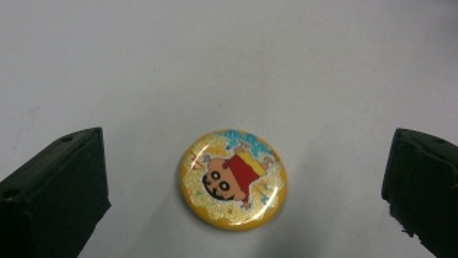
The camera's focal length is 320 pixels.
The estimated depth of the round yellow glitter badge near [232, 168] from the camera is 13.0cm.
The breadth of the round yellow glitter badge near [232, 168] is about 4.4cm.
